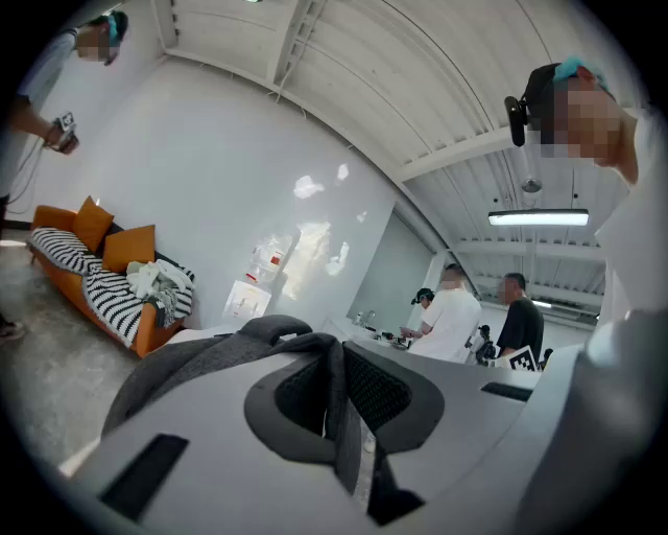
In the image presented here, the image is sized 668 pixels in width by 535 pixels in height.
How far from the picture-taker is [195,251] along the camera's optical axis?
1124 millimetres

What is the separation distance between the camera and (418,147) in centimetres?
141.4

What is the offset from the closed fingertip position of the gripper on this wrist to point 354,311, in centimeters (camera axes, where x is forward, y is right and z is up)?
(197.9, 25.3, -57.3)

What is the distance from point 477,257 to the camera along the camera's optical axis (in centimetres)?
271.8

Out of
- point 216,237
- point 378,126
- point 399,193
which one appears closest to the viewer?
point 216,237

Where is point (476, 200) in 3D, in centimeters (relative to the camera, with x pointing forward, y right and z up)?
(159.4, 188.7, 88.2)

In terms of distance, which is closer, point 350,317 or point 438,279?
point 350,317

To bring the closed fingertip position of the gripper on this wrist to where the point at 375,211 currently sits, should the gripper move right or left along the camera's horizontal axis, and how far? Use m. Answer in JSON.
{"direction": "right", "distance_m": 0.505}

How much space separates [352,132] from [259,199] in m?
1.293

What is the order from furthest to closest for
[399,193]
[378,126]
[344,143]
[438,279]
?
[438,279] > [399,193] > [344,143] > [378,126]

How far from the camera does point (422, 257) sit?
107.86 inches

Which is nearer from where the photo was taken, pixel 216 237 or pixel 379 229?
pixel 216 237

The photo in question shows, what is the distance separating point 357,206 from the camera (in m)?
1.804

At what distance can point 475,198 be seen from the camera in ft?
5.155

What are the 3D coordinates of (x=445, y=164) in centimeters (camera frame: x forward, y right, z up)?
(128.8, 115.6, 106.9)

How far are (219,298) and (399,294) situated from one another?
2.482 meters

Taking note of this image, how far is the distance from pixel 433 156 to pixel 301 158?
144.0cm

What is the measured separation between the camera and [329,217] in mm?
1664

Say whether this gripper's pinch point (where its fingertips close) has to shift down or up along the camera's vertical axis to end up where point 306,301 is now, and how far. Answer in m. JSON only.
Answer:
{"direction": "down", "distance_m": 0.324}

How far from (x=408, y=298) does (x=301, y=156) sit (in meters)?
2.692

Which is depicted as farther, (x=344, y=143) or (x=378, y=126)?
(x=344, y=143)

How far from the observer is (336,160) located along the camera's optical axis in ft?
5.345

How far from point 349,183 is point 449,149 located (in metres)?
1.157

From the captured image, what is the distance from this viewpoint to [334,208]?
1680mm

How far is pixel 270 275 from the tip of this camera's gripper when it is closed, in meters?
1.243

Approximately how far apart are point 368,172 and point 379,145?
364 millimetres

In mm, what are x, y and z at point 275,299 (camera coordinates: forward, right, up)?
(1486, -595, -331)
